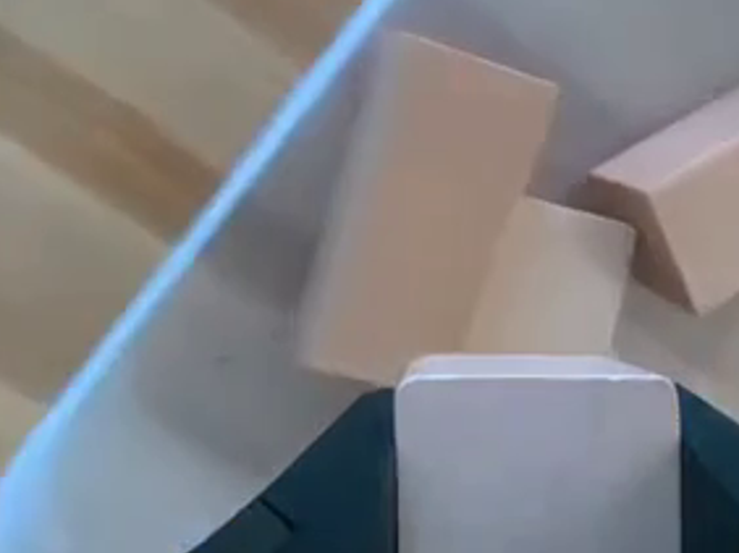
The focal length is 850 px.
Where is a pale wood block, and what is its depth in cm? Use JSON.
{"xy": [457, 116], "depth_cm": 14.5}
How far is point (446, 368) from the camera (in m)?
0.093
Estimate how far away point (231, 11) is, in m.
0.165
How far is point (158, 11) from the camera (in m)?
0.162
